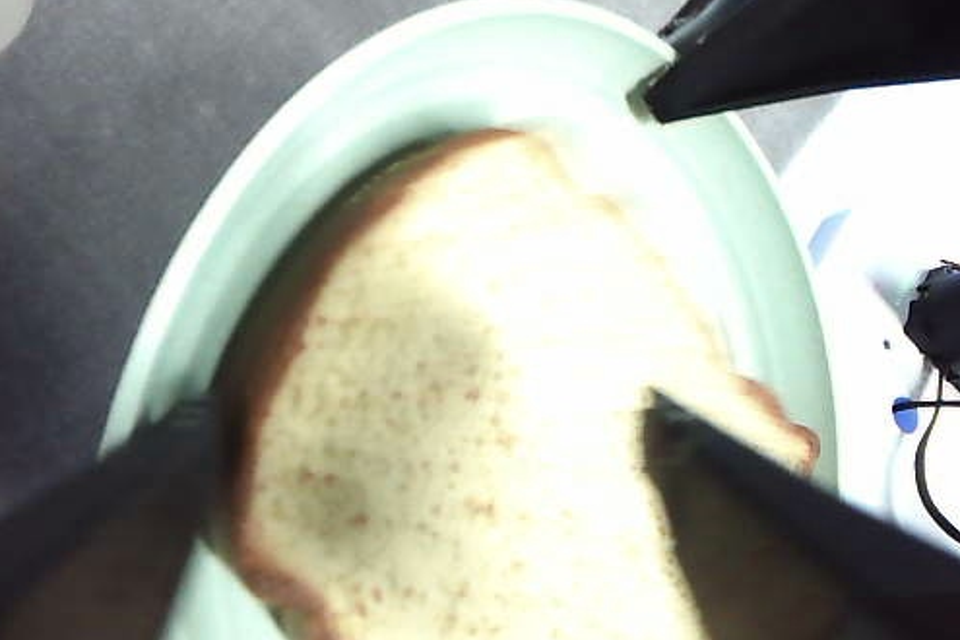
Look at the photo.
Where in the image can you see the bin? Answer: bin not visible
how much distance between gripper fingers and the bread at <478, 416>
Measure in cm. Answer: 1.1
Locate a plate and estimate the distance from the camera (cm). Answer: <381, 84>, 14.2 centimeters
